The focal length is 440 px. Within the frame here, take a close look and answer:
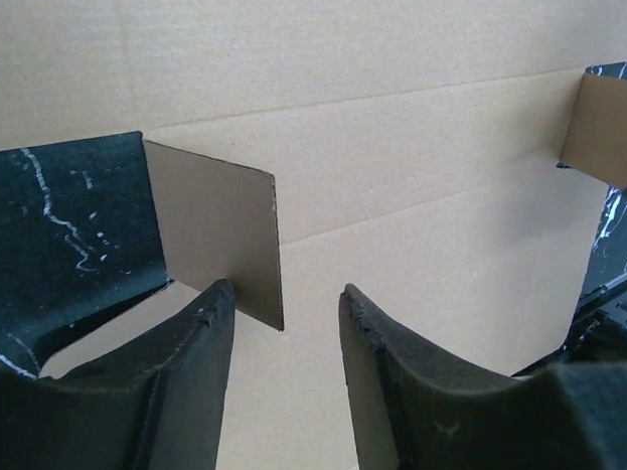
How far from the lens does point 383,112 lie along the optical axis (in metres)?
0.194

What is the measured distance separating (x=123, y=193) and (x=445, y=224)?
6.85 inches

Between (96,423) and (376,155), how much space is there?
0.569 ft

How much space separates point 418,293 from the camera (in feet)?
0.862

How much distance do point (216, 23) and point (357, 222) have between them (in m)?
0.109

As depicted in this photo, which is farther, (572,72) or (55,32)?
(572,72)

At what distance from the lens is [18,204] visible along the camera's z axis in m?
0.131

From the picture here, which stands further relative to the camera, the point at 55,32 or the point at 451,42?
the point at 451,42

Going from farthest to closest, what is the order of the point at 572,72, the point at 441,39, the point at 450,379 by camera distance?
the point at 572,72, the point at 441,39, the point at 450,379

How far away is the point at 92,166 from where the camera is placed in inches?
5.46

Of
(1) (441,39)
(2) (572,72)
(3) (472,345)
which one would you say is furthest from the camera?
(3) (472,345)

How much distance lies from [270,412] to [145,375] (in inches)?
7.17

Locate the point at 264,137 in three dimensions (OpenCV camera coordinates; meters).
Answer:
(-0.019, -0.038, 0.168)

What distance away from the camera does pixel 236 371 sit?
0.685 ft

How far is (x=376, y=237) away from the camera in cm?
22.4

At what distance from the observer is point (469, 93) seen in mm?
218

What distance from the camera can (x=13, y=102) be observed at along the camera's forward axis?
12.0cm

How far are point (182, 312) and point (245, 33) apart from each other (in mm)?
97

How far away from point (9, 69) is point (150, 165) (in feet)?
0.156

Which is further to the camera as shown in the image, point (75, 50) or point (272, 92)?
point (272, 92)

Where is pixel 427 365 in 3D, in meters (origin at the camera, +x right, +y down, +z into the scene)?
(0.020, 0.024, 0.079)

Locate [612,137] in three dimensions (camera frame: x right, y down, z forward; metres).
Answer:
(0.169, -0.055, 0.253)

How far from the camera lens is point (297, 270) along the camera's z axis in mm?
204
